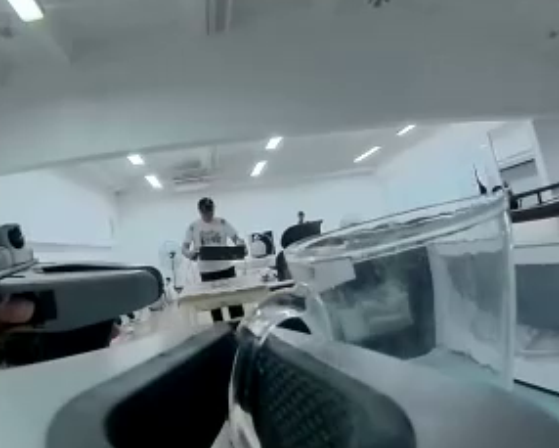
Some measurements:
depth of the spot at x=104, y=53
Measure in meters. Round it.
Answer:
2.4 metres.
Give an estimate of the distance between the spot at x=221, y=94 and the spot at x=309, y=73. Measure in meters. Round it.
Answer:
1.0 metres.
Depth reading at the spot at x=241, y=124? Measure in meters. Round it.
Answer:
2.8 metres.
Give the depth of the spot at x=221, y=94 relative to the camera. Measure in meters. Round it.
Answer:
2.7 metres.
depth from camera for the spot at x=38, y=110
Measure in meters. Round it.
Answer:
2.3 metres.
distance camera the spot at x=309, y=73
Measure in meters. Round it.
Answer:
2.9 metres.
What is the depth value of the spot at x=149, y=147? Measure in meters. Round it.
Answer:
2.6 metres.
